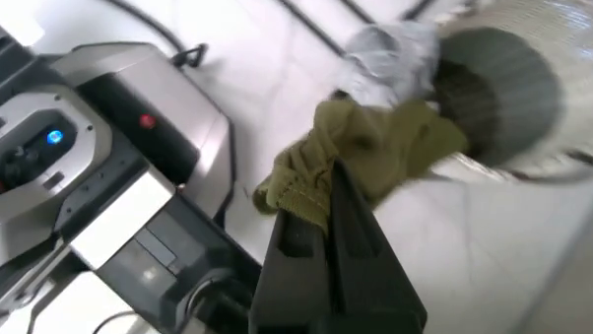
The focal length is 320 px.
Query: Find the depth of the point at (186, 34). Roughly is fine.
Result: approx. 37 inches
Query: Is the gap between the camera and the point at (579, 64) smaller than 40 inches? Yes or no?
Result: yes
Query: Distance of the point at (505, 156) from the lens? Roughly is fine.
Result: approx. 30 inches
Query: which is nearer, the point at (533, 290) or the point at (7, 89)
Result: the point at (7, 89)
